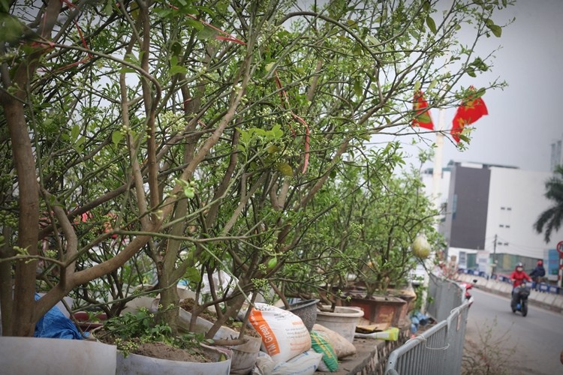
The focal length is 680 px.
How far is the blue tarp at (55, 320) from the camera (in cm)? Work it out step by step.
Edges: (33, 336), (83, 336)
True span ≈ 31.6 cm
Span in the image = 83 - 33 = 50 px
Depth = focal length · true span / span in the image = 680 · 31.6 / 50 = 429.8 cm
